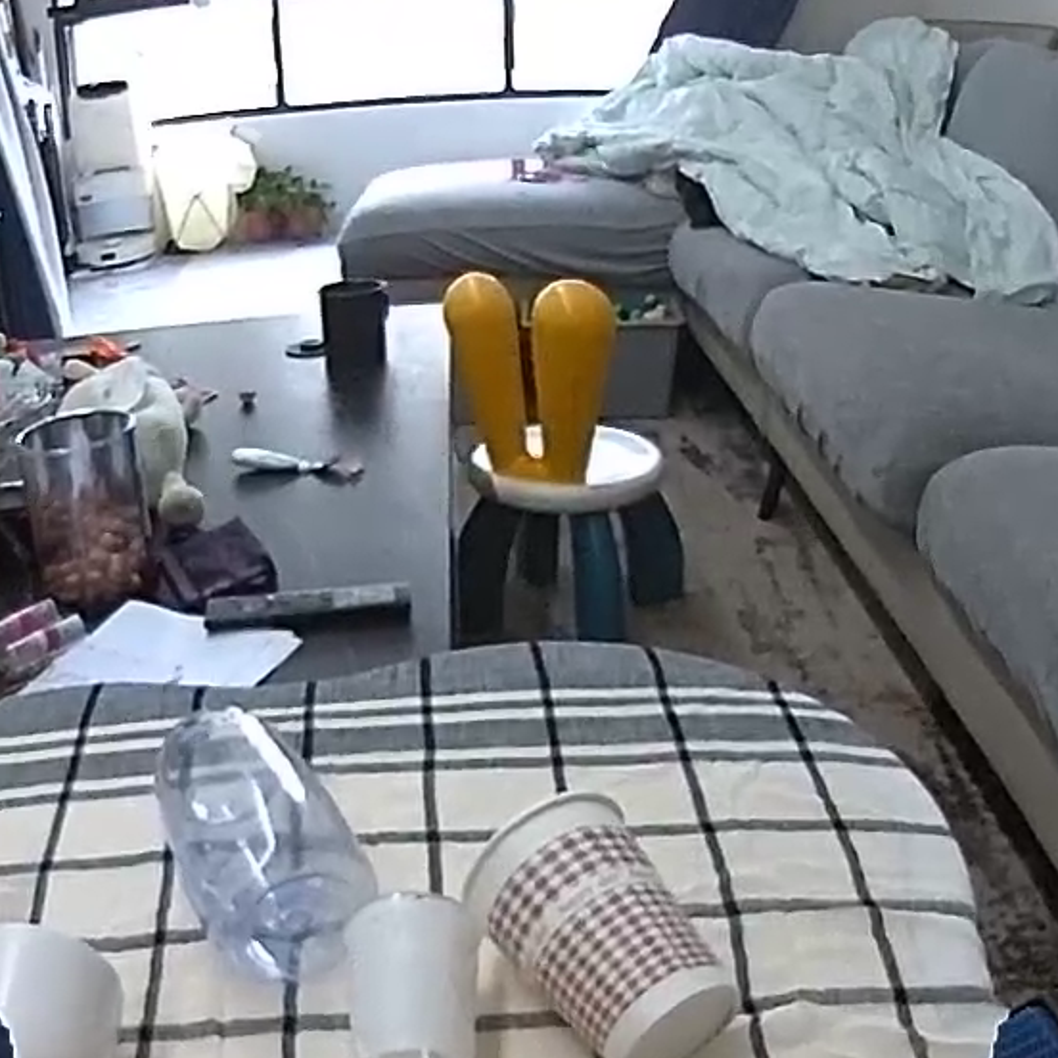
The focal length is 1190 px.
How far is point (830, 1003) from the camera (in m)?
0.430
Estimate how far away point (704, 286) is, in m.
2.121
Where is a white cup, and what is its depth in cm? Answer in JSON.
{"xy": [54, 988], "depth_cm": 37.3}
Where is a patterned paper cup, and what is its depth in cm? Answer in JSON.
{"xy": [564, 892], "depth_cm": 40.8}
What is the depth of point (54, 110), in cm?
414.8
